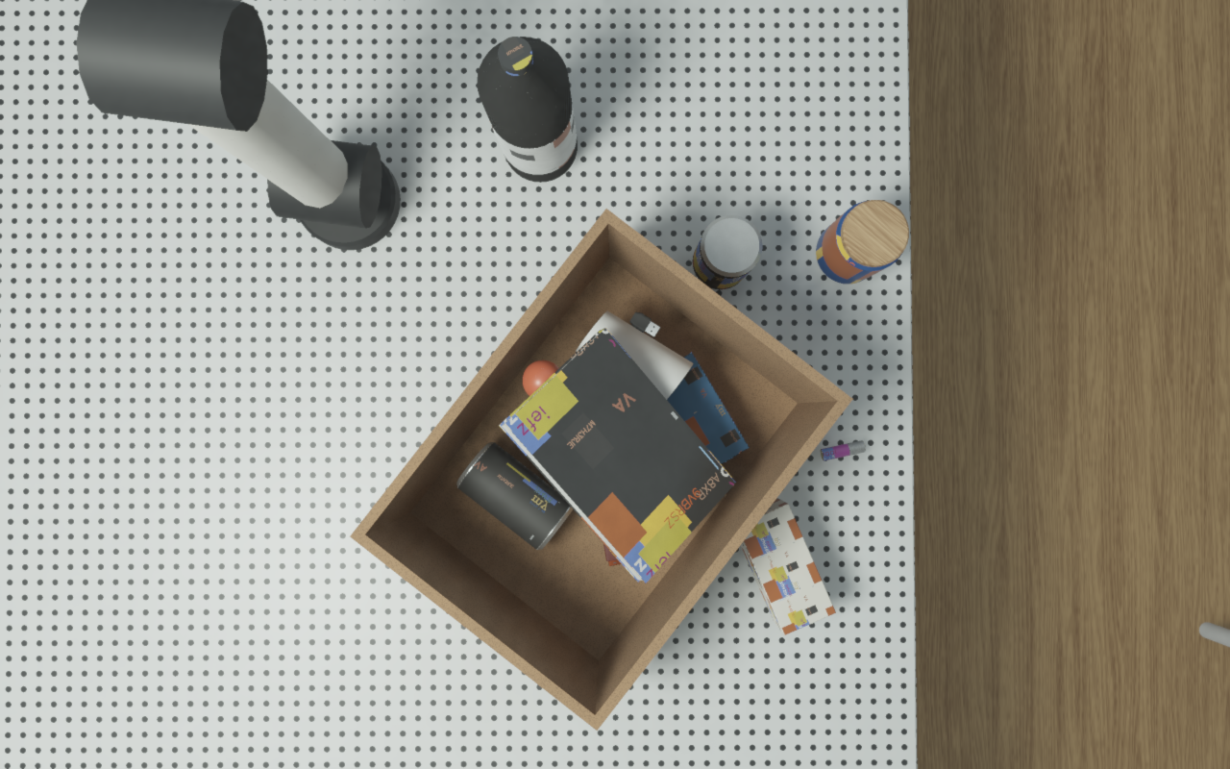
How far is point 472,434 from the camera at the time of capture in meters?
1.202

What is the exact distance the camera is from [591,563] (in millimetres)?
1198

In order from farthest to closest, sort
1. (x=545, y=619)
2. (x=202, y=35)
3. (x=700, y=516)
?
(x=545, y=619) → (x=700, y=516) → (x=202, y=35)

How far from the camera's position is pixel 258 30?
746 millimetres

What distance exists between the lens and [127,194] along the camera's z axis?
3.980 ft

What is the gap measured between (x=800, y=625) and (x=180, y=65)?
0.812 m

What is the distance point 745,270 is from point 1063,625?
1132 millimetres

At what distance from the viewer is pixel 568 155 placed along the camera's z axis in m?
1.158

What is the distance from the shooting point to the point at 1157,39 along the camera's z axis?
6.092ft

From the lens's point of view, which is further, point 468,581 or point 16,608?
point 16,608

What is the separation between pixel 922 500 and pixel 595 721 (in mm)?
1033

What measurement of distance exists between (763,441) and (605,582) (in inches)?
9.72

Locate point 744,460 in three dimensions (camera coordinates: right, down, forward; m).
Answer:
(0.151, 0.089, 1.201)

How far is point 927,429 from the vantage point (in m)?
1.837

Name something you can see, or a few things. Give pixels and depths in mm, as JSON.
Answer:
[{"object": "battery", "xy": [843, 450], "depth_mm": 1190}, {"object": "can", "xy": [514, 495], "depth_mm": 1134}]

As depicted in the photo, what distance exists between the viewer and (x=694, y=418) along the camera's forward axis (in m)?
1.142

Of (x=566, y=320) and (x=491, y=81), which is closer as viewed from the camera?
(x=491, y=81)

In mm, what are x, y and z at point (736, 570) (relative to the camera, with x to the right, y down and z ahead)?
(142, 217, 1201)
